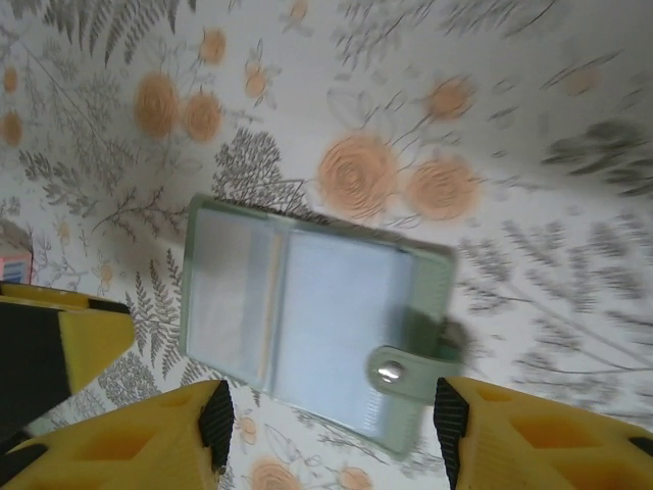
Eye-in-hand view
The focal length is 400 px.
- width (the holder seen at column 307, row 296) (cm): 10.5
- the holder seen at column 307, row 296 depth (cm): 21.1
